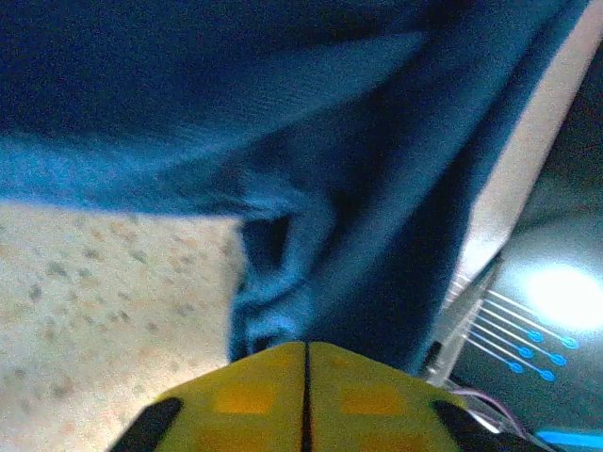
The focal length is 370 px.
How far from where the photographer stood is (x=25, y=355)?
6.7 centimetres

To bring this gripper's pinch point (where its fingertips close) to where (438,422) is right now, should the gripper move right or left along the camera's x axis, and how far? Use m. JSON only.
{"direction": "right", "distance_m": 0.020}

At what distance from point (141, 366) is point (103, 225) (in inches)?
1.64

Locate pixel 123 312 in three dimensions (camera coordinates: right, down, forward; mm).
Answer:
(-39, 19, 79)

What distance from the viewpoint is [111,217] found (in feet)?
0.224

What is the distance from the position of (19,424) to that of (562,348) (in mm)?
640

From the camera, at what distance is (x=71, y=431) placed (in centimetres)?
8.2

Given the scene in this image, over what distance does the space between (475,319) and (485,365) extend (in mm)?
85

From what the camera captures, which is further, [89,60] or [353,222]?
[353,222]

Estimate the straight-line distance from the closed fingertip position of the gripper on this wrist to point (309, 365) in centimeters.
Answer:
1.7

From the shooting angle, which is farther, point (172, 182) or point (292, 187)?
point (292, 187)

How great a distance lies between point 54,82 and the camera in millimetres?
54

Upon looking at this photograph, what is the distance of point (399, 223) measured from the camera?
0.401 feet

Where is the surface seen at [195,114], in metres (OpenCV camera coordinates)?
(-0.020, -0.021, 0.069)

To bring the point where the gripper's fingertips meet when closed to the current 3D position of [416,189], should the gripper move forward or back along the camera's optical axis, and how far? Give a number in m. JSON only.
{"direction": "forward", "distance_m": 0.024}

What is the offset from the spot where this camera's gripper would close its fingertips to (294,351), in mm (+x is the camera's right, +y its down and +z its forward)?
(-3, -6, -12)

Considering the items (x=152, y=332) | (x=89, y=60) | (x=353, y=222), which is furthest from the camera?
(x=353, y=222)

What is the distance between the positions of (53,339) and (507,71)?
0.150 metres

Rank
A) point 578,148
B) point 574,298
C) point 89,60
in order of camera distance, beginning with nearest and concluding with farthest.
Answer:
point 89,60 < point 578,148 < point 574,298

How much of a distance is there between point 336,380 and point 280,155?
53 mm

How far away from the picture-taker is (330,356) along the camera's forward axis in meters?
0.080

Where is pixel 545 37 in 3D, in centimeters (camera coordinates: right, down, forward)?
(9.2, -7.1, 13.7)

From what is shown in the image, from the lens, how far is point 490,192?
11.87 inches

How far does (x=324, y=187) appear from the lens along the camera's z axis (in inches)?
4.17

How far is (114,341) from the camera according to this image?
81 millimetres

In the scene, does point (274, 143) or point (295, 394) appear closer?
point (295, 394)

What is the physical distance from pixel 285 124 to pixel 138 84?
0.111 feet
